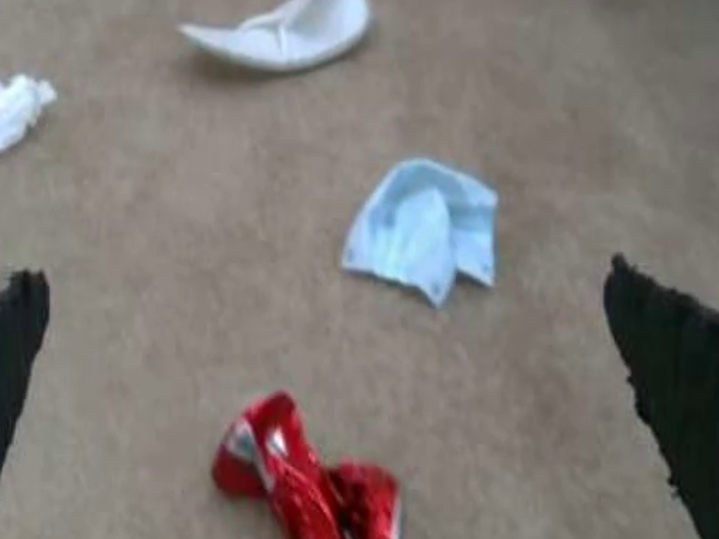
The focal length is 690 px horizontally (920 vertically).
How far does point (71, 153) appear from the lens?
0.603 metres

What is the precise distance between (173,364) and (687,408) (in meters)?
0.392

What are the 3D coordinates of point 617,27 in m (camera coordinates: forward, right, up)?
(0.995, 0.347, 0.247)

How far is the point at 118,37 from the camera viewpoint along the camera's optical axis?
0.769 meters

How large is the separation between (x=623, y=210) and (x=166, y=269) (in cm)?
42.6

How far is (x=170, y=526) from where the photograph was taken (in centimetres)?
37.7

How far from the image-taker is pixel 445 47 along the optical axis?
871 millimetres

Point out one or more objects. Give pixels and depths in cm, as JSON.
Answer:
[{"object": "crushed can", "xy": [317, 502], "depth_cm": 36.0}]

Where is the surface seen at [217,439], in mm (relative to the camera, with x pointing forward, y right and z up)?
(423, -90, -80)

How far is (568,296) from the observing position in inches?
22.71

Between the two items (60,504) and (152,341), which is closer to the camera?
(60,504)

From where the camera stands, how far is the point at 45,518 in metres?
0.365

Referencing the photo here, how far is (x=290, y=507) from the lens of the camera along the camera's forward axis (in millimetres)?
366

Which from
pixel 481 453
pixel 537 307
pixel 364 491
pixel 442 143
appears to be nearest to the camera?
pixel 364 491

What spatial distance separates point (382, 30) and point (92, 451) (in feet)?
1.967

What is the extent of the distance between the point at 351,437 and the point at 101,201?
0.275m

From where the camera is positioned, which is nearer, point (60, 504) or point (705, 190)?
point (60, 504)

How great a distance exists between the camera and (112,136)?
634 mm
